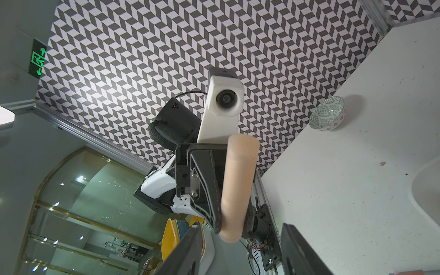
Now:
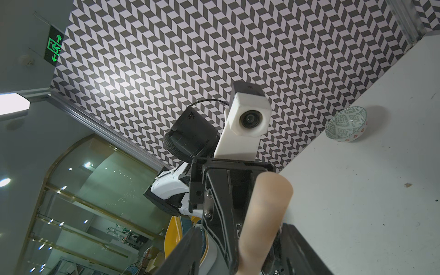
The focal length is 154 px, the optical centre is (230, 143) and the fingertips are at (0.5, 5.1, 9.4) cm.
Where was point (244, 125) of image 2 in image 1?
[221, 105]
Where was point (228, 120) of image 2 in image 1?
[207, 103]
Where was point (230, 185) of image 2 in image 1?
[212, 161]
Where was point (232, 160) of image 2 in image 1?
[215, 143]
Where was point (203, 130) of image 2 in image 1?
[187, 120]
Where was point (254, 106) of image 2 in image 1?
[228, 85]
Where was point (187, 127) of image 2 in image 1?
[171, 117]
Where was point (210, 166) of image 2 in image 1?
[194, 147]
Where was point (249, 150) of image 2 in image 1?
[230, 132]
